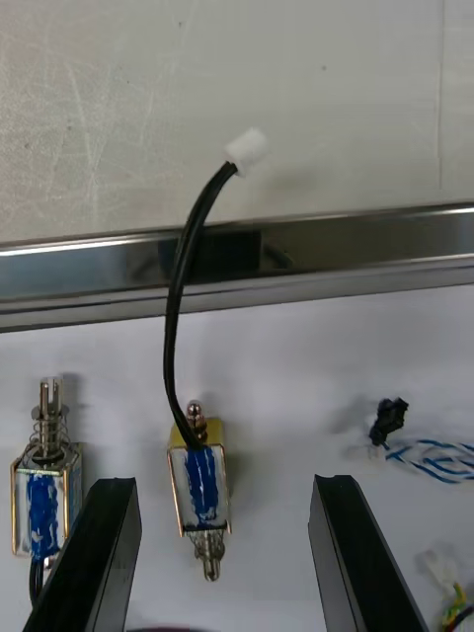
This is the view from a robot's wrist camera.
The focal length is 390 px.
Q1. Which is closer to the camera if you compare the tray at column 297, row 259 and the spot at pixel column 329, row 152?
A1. The tray at column 297, row 259.

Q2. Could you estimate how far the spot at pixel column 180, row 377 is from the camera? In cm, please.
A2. Maybe 11.4 cm.

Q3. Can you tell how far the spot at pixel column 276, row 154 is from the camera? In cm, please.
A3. Roughly 10.3 cm.

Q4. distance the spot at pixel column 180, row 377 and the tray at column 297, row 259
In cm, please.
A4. Roughly 5.4 cm.

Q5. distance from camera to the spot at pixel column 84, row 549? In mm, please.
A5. Its depth is about 79 mm.

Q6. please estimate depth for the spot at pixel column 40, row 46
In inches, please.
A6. Maybe 3.7 in.

